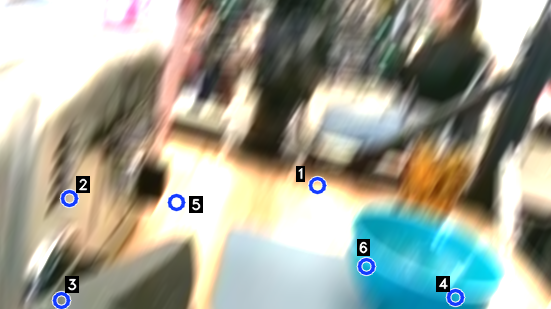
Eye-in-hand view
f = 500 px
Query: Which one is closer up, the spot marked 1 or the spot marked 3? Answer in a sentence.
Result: Of the spot marked 1 and the spot marked 3, the shallower in depth is the spot marked 3.
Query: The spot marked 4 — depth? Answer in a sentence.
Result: The spot marked 4 has a depth from the camera of 382 mm.
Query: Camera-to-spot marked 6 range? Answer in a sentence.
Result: The range from the camera to the spot marked 6 is 412 mm.
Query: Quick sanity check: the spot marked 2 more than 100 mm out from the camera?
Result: yep
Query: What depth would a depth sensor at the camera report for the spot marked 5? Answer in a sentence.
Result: Relative to the camera, the spot marked 5 sits at a depth of 559 mm.
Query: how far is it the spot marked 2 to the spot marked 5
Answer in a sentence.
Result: The 3D distance between the spot marked 2 and the spot marked 5 comes to 272 mm.
